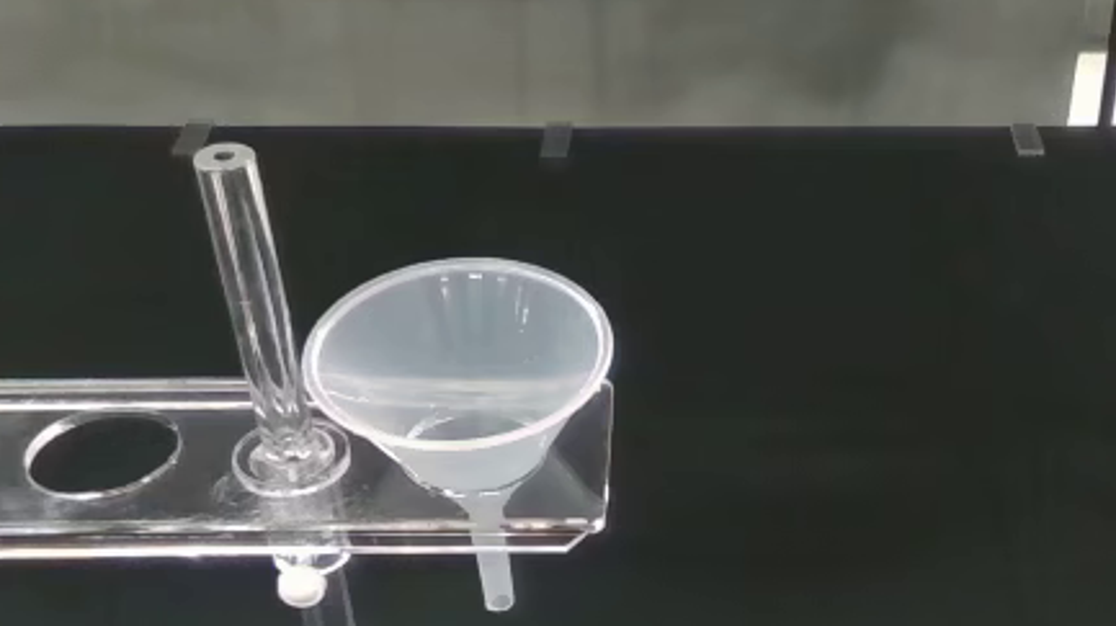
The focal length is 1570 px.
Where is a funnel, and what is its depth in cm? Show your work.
Position in the image: (462, 364)
Opposite edges: (404, 470), (596, 306)
Size in pixels = sqrt((596 - 404)**2 + (470 - 306)**2) = 253 px
Physical size ~ 7.7 cm
Distance from the camera = focal length * physical size / size in pixels = 1570 * 7.7 / 253 = 47.8 cm
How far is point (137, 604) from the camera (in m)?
0.696
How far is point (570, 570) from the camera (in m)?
0.718
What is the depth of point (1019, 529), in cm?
74.5
